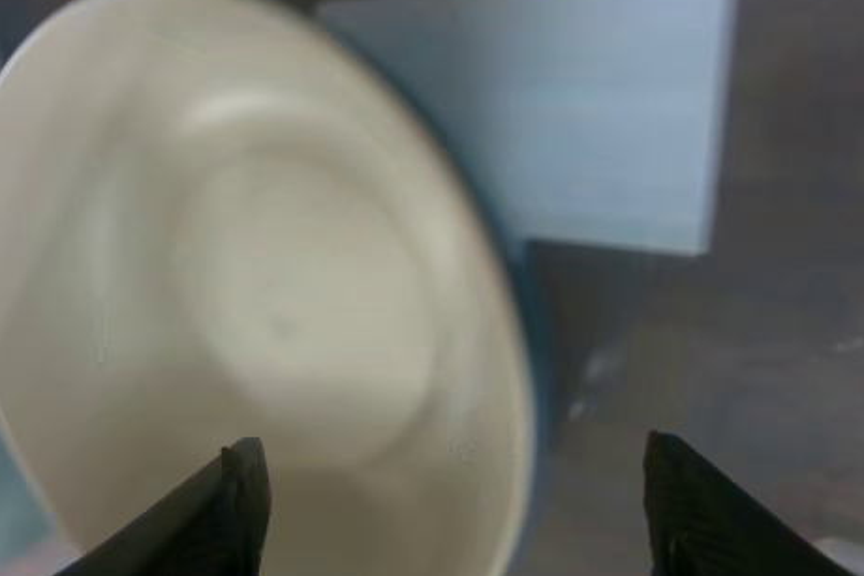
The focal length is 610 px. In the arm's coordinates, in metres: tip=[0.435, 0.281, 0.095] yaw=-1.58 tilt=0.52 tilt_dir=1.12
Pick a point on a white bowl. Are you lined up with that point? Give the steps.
White bowl: pixel (235, 286)
Where the gripper would land: (595, 304)
Error right in the image ≈ -0.129 m
Error up in the image ≈ -0.009 m, ignoring height (the point only appears above the landing spot because of the viewpoint)
Image right, in the arm's axes = (cos(yaw), sin(yaw)) = (cos(-1.58), sin(-1.58)) = (-0.009, -1.000)
Image up, in the arm's axes = (-sin(yaw), cos(yaw)) = (1.000, -0.009)
Move = error right · image right + error up · image up = -0.129 · (-0.009, -1.000) + (-0.009) · (1.000, -0.009) = (-0.008, 0.129) m
Goal = tip + move = (0.435, 0.281) + (-0.008, 0.129) = (0.427, 0.410) m
Length of the move = √((-0.008)² + 0.129²) = 0.129 m
Lined up (within 0.02 m)? 0.129 ≥ 0.02, so no
